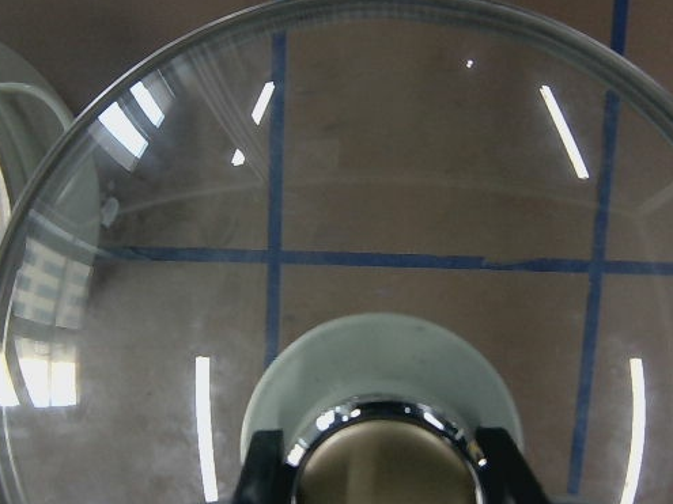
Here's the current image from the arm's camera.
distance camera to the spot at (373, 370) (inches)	6.0
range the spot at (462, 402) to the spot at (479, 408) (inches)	0.2
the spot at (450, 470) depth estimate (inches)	5.2
